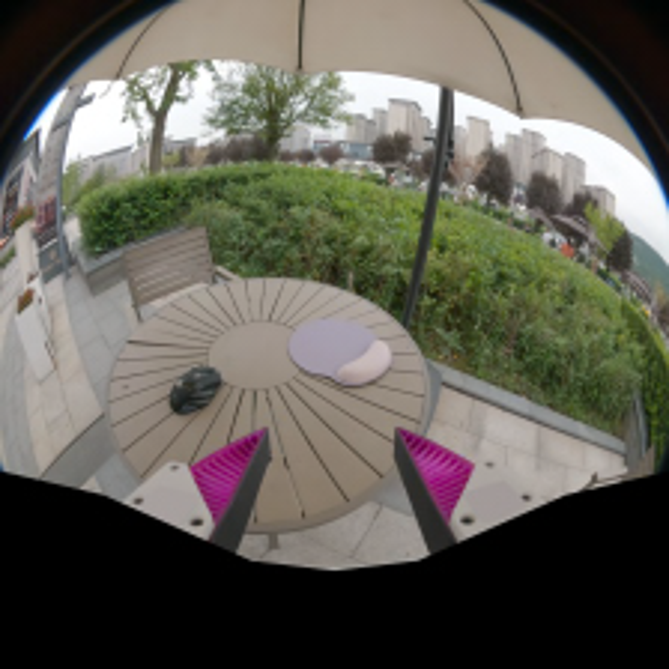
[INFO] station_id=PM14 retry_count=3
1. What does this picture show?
A two-fingered gripper reaches over a round outdoor table holding a dark bundled object and a pale mat, with a hedge, trees and tall buildings beyond.
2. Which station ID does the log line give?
PM14
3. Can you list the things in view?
Table, chair, mat, dark bundled object, umbrella, pole, hedge, trees, buildings, gripper fingers.
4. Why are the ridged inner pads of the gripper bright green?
They're magenta, not green.
5. Is the round slatted wooden table at (270,419) more in the foreground than the chair at (171,264)? Yes or no?
yes
